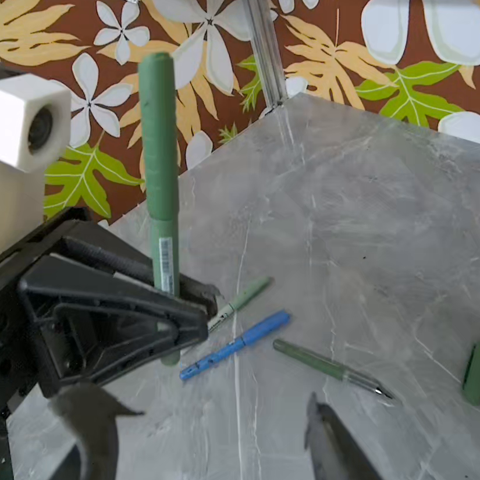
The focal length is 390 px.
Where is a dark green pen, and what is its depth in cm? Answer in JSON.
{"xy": [320, 362], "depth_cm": 40.0}
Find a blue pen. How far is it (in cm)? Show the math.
Location: (277, 318)
Edges: (181, 377), (289, 313)
Size in the image = sqrt((289 - 181)^2 + (377 - 313)^2) = 126 px
True size ≈ 13.8 cm
Distance = focal length * true size / size in the image = 390 * 13.8 / 126 = 42.7 cm
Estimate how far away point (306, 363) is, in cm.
40.7
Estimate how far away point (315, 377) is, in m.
0.397
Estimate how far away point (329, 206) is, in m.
0.560
